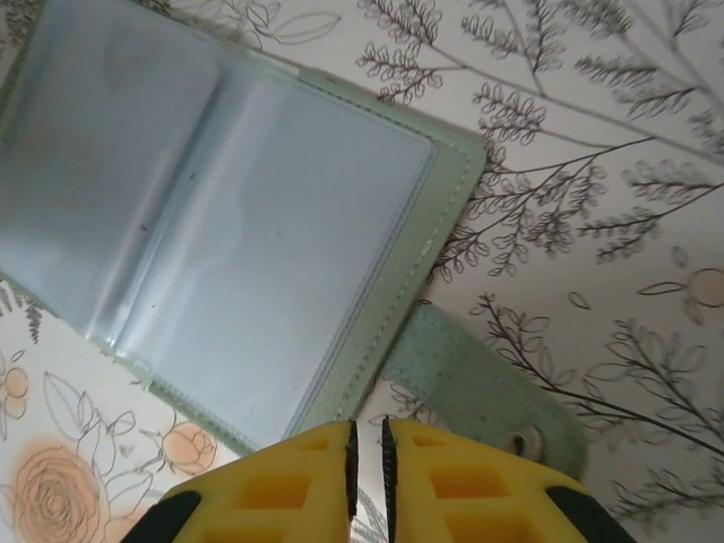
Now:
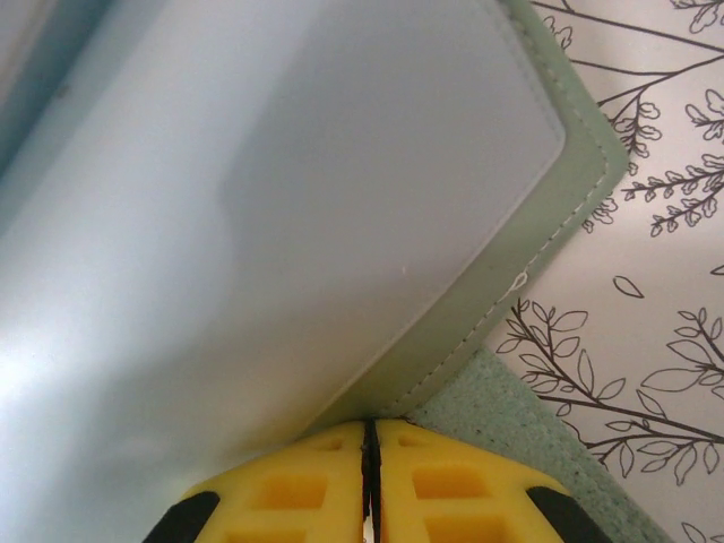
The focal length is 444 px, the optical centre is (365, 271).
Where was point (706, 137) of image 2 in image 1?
[635, 194]
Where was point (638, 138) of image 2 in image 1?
[589, 191]
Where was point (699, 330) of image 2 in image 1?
[629, 335]
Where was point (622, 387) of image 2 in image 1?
[572, 376]
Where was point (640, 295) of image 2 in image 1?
[587, 307]
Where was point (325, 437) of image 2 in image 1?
on the gripper
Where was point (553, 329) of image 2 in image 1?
[523, 330]
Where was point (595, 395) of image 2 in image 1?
[552, 382]
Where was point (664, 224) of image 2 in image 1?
[606, 255]
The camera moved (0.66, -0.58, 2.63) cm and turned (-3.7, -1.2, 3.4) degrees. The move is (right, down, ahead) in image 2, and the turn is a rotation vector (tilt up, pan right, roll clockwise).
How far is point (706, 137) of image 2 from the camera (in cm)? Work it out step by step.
Match in image 1: (635, 194)
Lens distortion: small
Without the rotation = (635, 194) rotated by (3.7, 1.2, -3.4) degrees = (646, 146)
Disparity in x = 646 - 706 = -60 px
Pixels from centre = 646 - 365 = 281 px
Depth = (focal length * move right - pixels from centre * move ahead) / disparity = (444 * 0.66 - 281 * 2.63) / (-60) = (293.04 - 739.03) / (-60) = -445.99 / (-60) = 7.4 cm
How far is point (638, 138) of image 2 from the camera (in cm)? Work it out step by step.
Match in image 1: (589, 191)
Lens distortion: small
Without the rotation = (589, 191) rotated by (3.7, 1.2, -3.4) degrees = (598, 146)
Disparity in x = 598 - 638 = -40 px
Pixels from centre = 598 - 365 = 233 px
Depth = (focal length * move right - pixels from centre * move ahead) / disparity = (444 * 0.66 - 233 * 2.63) / (-40) = (293.04 - 612.79) / (-40) = -319.75 / (-40) = 8.0 cm
